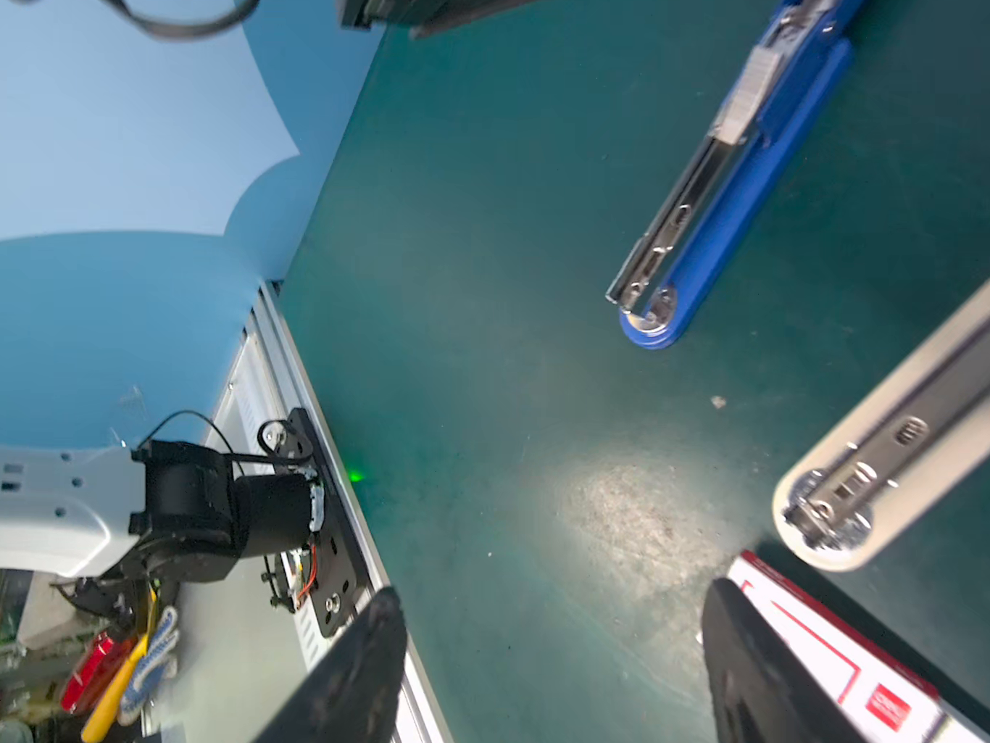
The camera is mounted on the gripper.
Tell me which way, left or right, the TCP should go for the blue stapler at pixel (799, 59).
(1) right
(2) left
1

left or right for the long silvery metal stapler rail at pixel (925, 443)
(1) right
(2) left
1

How far is it, along the gripper's heading, from the fingertips to the long silvery metal stapler rail at pixel (925, 443)?
(1) 2.4 inches
(2) 3.6 inches
1

